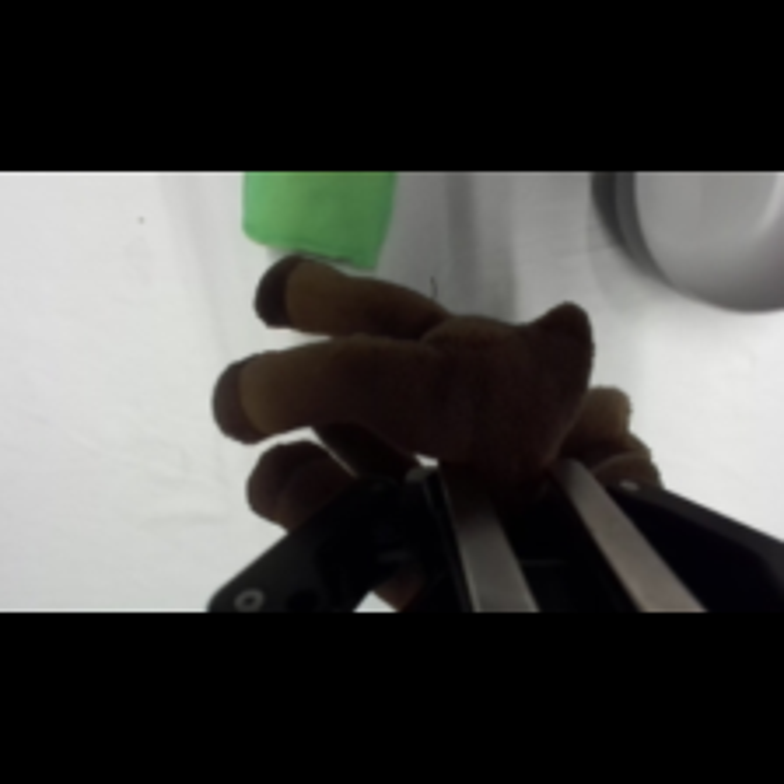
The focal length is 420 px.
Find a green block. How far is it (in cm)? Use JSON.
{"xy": [337, 215], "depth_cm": 26.8}
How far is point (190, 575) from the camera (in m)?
0.37
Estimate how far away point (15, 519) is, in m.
0.35
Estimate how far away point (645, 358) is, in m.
0.33
